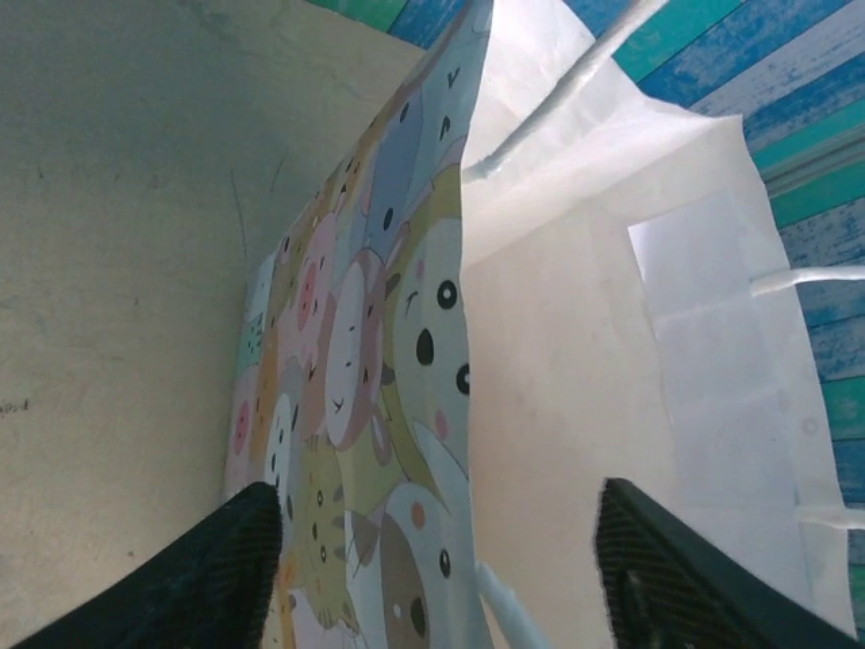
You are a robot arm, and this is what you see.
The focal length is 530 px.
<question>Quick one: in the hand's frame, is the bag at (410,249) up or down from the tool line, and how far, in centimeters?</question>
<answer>up 3.5 centimeters</answer>
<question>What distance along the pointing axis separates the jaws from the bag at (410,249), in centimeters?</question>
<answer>4.0 centimeters</answer>
